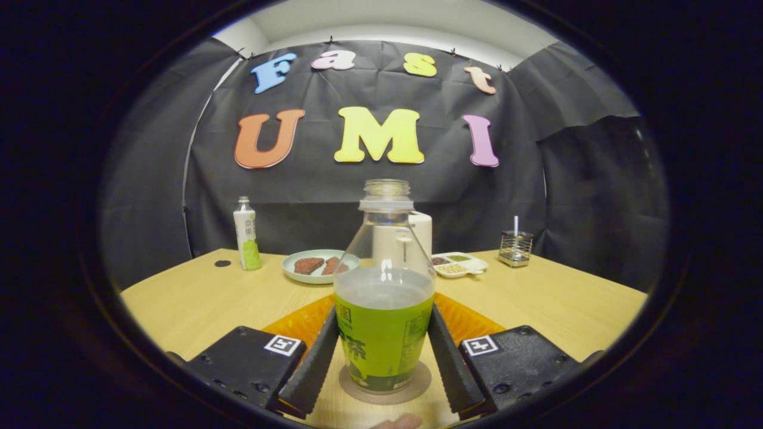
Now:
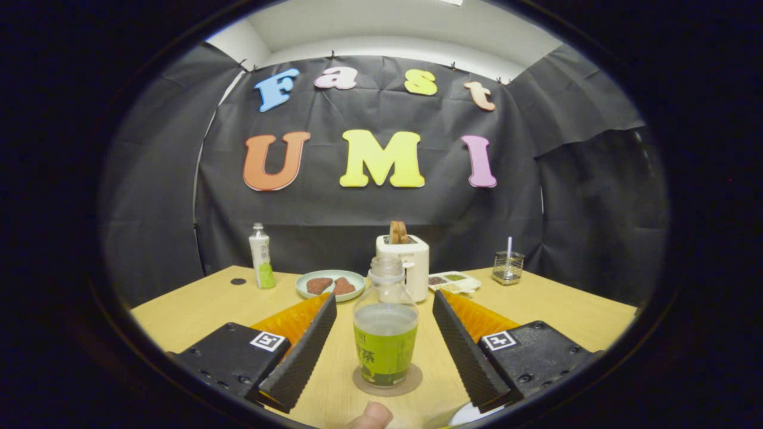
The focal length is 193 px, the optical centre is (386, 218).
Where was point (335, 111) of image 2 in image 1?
[332, 89]
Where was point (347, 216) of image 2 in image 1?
[341, 193]
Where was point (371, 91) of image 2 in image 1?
[369, 71]
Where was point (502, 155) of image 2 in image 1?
[504, 137]
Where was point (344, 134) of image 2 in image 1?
[340, 111]
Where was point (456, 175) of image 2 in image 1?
[457, 153]
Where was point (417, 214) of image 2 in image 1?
[416, 191]
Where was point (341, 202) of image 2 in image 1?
[336, 178]
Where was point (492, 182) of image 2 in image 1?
[495, 162]
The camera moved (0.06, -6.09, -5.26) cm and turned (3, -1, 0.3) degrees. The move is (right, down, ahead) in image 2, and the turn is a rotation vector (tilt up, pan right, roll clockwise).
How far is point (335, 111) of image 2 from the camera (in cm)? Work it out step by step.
In image 1: (332, 89)
Lens distortion: too large to triangulate
Depth by eye: about 75.0 cm
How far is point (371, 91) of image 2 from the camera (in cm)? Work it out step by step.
In image 1: (369, 71)
Lens distortion: too large to triangulate
Depth by eye: about 76.9 cm
